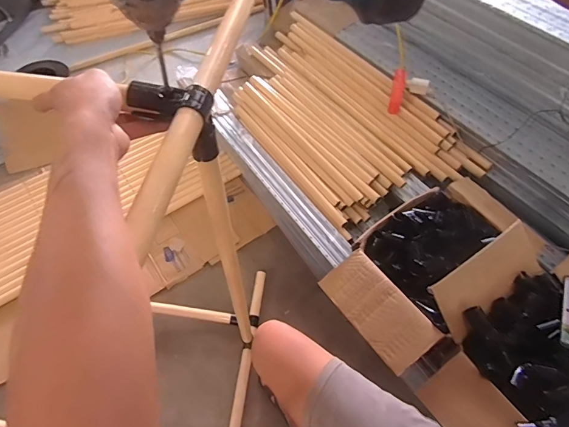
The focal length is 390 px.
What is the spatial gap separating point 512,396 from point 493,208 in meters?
0.505

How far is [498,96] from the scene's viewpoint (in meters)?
1.262

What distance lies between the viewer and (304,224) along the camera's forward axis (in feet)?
3.707

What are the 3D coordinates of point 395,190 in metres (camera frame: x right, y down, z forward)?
(0.343, -0.071, 1.207)

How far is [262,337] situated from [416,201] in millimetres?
637

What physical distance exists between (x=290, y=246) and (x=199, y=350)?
42.1 centimetres

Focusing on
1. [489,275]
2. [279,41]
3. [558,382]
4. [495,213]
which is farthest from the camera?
[279,41]

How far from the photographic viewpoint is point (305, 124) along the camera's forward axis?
129.5cm

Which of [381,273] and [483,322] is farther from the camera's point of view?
[381,273]

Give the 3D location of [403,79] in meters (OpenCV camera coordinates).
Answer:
(0.397, -0.445, 1.297)

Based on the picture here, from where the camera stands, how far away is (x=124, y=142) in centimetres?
34.8

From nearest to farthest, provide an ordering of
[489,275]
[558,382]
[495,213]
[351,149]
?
[558,382]
[489,275]
[495,213]
[351,149]

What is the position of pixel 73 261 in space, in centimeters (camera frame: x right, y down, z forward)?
(-12.2, 2.8, 22.2)

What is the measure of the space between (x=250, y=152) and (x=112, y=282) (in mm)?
1081

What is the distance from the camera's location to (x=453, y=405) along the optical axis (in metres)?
0.783

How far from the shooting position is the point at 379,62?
1.400 metres

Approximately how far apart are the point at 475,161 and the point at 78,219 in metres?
1.258

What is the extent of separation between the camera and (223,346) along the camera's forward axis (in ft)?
3.604

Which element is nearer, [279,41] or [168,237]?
[168,237]

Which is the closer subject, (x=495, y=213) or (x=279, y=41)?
(x=495, y=213)

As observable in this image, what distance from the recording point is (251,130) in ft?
4.387

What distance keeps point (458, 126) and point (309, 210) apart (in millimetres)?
556

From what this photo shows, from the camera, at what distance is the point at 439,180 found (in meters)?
1.240
